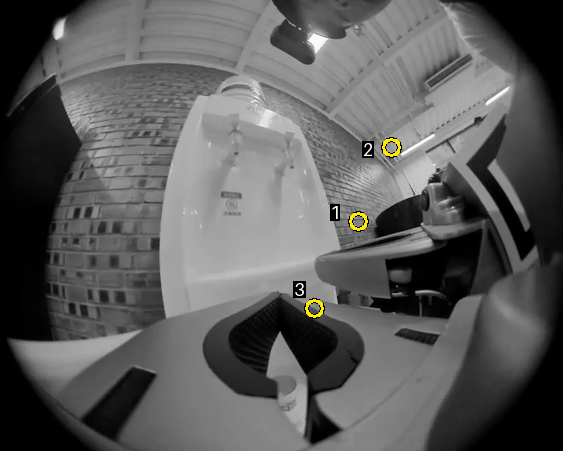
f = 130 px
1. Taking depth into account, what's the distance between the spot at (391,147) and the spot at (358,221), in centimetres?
358.2 cm
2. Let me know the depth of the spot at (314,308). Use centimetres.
6.2 cm
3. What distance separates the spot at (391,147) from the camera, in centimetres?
280.8 cm
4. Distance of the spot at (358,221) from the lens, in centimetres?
113.2 cm
